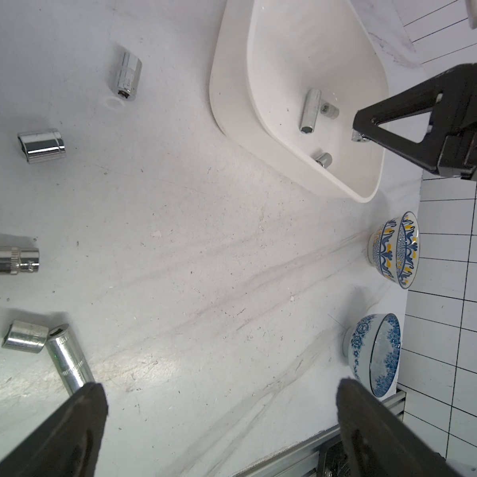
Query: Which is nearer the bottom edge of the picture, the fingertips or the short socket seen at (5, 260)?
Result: the fingertips
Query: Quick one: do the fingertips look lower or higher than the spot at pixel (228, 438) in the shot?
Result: higher
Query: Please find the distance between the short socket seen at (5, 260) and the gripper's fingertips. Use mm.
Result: 134
